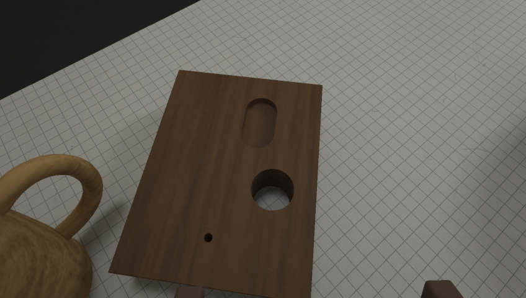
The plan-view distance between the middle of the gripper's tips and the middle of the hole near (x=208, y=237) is 5.4 centimeters.
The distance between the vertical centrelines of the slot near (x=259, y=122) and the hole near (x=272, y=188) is 4.4 centimeters.
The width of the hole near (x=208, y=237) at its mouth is 0.5 centimeters.
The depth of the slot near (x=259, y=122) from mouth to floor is 0.5 centimeters.
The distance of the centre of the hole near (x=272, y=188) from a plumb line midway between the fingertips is 5.4 centimeters.
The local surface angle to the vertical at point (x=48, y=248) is 5 deg.
